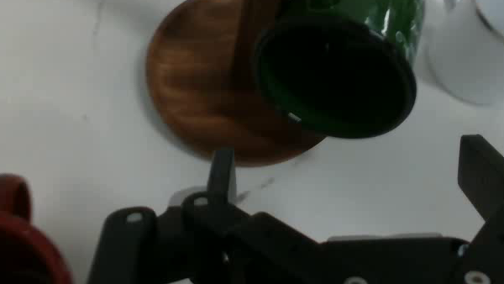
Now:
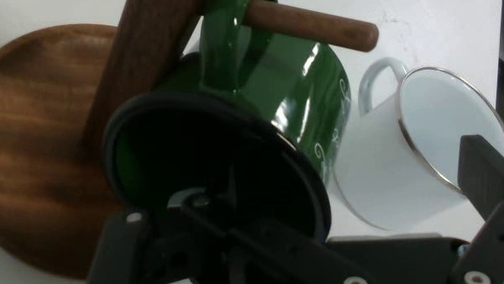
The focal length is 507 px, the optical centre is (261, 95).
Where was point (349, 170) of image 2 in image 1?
[443, 60]
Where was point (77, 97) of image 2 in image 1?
[220, 44]
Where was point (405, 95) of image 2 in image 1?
out of view
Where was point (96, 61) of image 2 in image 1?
[226, 16]
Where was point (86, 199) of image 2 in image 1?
[243, 112]
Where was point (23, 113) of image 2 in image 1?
[188, 61]
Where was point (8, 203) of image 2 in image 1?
[195, 122]
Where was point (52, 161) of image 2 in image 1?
[215, 91]
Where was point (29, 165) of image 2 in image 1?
[201, 95]
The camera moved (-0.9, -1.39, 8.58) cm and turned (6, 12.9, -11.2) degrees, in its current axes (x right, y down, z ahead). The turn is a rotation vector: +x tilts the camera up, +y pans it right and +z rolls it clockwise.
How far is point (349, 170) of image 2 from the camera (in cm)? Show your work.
Same point in image 1: (443, 60)
Lens distortion: small
Corrected for the turn = (443, 60) rotated by (-6, -12.9, 11.2) degrees = (321, 137)
Disparity in y = 137 - 170 = -33 px
Pixels from centre = 137 - 95 = 42 px
Depth = (focal length * move down - pixels from centre * move ahead) / disparity = (507 * (-1.39) - 42 * 8.58) / (-33) = (-704.73 - 360.36) / (-33) = -1065.09 / (-33) = 32.3 cm
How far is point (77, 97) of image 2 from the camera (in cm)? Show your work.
Same point in image 1: (220, 44)
Lens distortion: small
Corrected for the turn = (220, 44) rotated by (-6, -12.9, 11.2) degrees = (108, 77)
Disparity in x = 108 - 77 = 31 px
Pixels from centre = 108 - 261 = -153 px
Depth = (focal length * move right - pixels from centre * move ahead) / disparity = (507 * (-0.9) - (-153) * 8.58) / 31 = (-456.3 - (-1312.74)) / 31 = 856.44 / 31 = 27.6 cm
